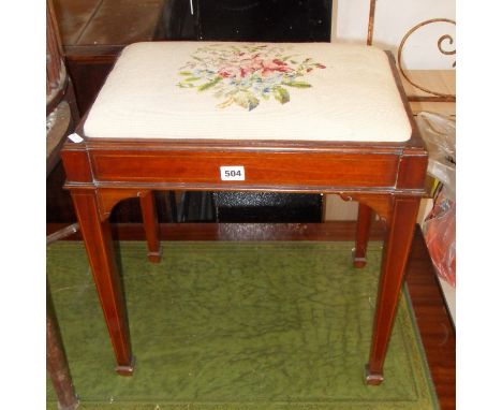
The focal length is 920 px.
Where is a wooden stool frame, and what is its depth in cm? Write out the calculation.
Pixel: (264, 172)
Edge pixels: (74, 201), (418, 201)
Size in pixels = 418 - 74 = 344 px
Real size ≈ 48.5 cm
Distance = focal length × real size / size in pixels = 920 × 48.5 / 344 = 129.7 cm
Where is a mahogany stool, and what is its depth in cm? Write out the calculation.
Pixel: (248, 148)
Edge pixels: (64, 148), (425, 148)
Size in pixels = 425 - 64 = 361 px
Real size ≈ 50.9 cm
Distance = focal length × real size / size in pixels = 920 × 50.9 / 361 = 129.7 cm
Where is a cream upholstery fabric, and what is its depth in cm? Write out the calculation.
Pixel: (251, 93)
Edge pixels: (100, 93), (399, 97)
Size in pixels = √((399 - 100)² + (97 - 93)²) = 299 px
Real size ≈ 42.8 cm
Distance = focal length × real size / size in pixels = 920 × 42.8 / 299 = 131.7 cm
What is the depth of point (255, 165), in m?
1.29
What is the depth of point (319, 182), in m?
1.30
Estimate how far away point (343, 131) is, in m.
1.26
